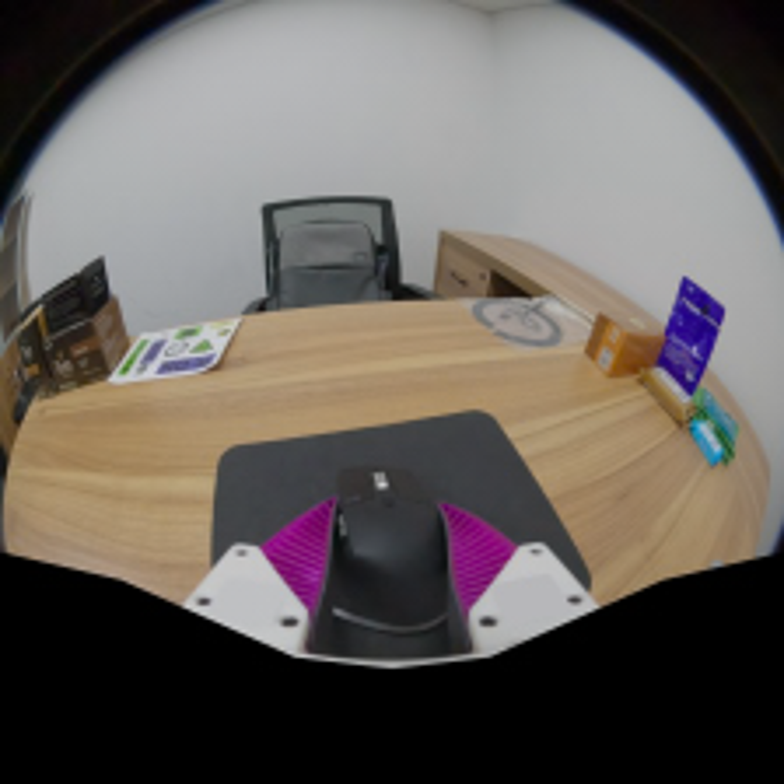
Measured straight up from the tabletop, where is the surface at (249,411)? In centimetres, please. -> Its height is 0.0 cm.
